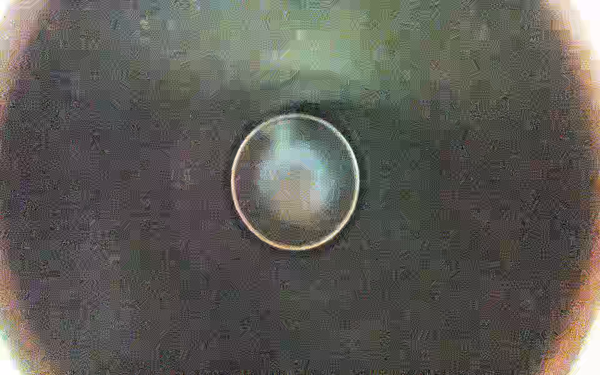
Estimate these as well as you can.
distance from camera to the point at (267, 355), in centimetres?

8.7cm

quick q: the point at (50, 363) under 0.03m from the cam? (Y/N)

N

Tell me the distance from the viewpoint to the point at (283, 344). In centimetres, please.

6.5cm

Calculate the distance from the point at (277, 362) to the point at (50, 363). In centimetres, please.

5.5cm

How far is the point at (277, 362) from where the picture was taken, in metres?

0.059m

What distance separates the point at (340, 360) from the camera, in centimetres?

8.4cm

